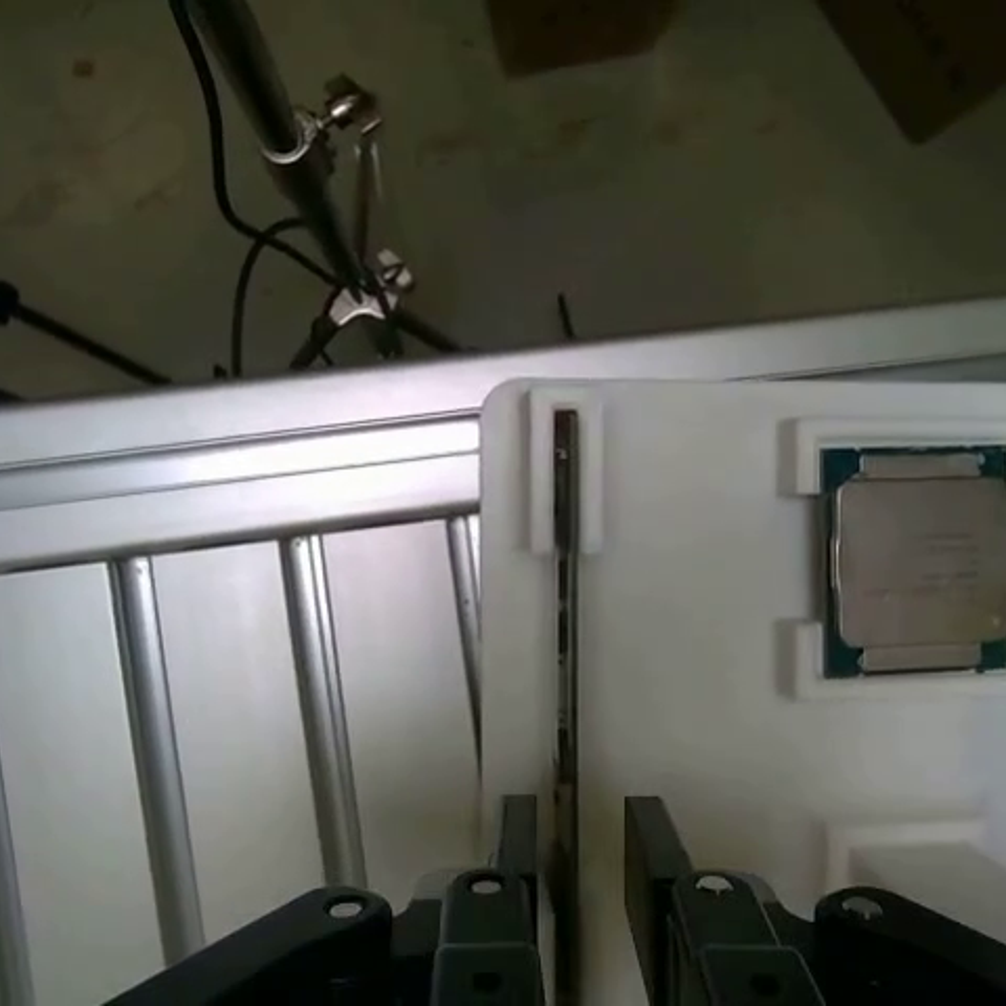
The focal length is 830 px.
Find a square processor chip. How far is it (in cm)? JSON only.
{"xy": [916, 518], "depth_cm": 18.5}
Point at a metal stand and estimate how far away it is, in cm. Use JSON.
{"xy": [294, 135], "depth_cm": 35.8}
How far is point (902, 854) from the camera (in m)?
0.190
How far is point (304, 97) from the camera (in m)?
1.033
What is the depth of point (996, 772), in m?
0.200
